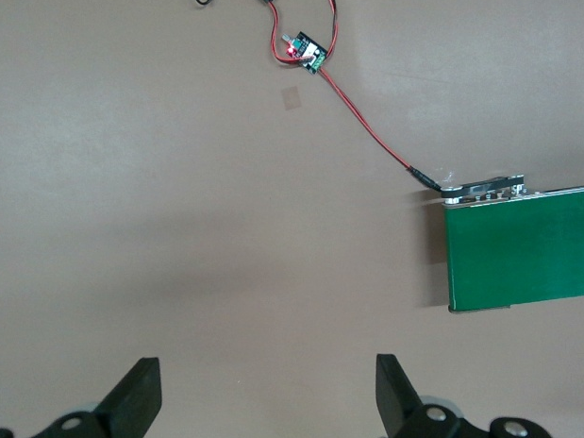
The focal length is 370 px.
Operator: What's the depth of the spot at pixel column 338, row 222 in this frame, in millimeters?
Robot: Approx. 560 mm
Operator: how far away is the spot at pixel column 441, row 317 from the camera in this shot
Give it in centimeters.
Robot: Approx. 58.6 cm
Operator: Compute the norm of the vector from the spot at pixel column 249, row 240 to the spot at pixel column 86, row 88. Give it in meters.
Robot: Approx. 0.324 m
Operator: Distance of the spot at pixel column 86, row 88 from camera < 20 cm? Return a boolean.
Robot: False
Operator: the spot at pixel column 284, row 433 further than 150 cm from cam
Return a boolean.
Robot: False
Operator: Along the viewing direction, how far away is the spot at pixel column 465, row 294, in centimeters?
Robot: Approx. 50.5 cm
